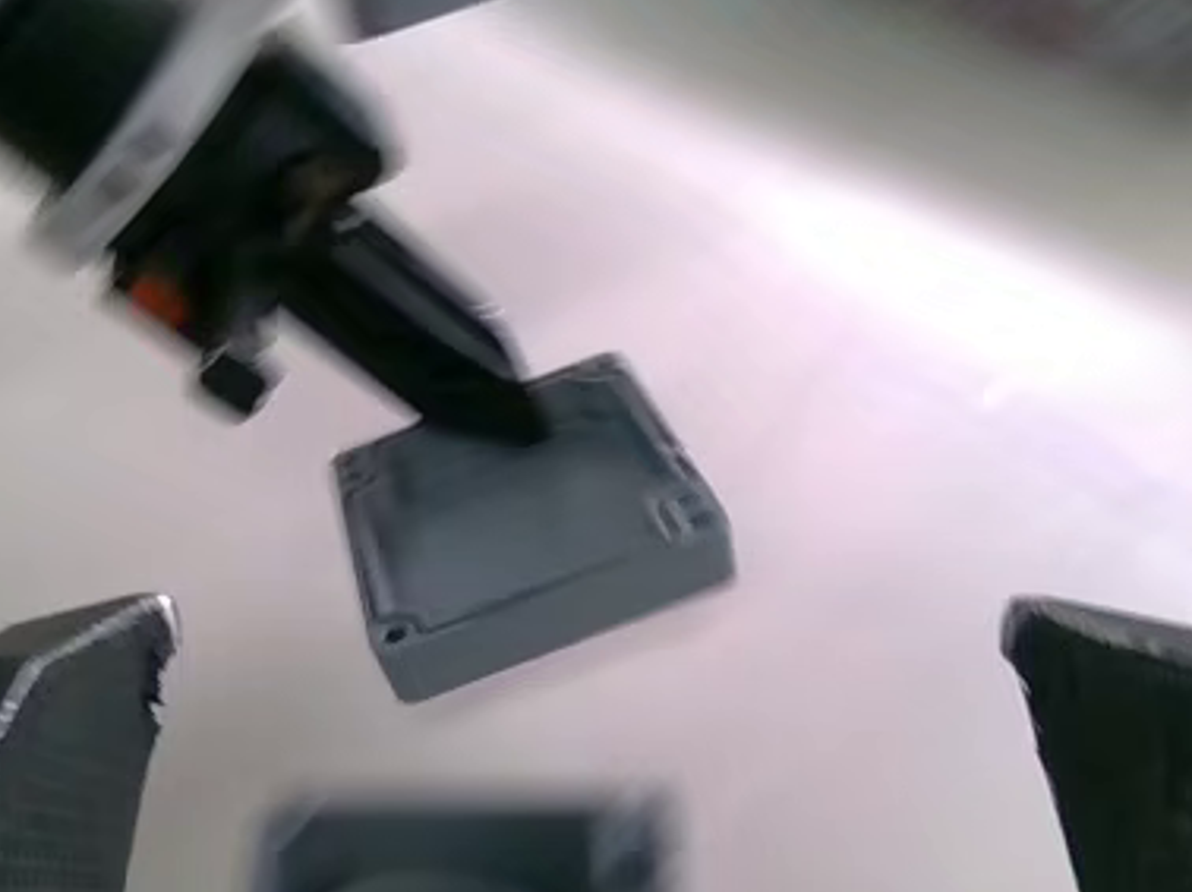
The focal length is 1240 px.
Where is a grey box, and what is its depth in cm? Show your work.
Location: (496, 553)
Opposite edges: (361, 585), (688, 461)
Size in pixels = √((688 - 361)² + (585 - 461)²) = 350 px
Physical size ≈ 7.1 cm
Distance from the camera = focal length · physical size / size in pixels = 1240 · 7.1 / 350 = 25.2 cm
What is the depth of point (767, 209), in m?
0.408
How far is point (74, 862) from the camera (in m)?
0.079
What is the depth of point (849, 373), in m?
0.359
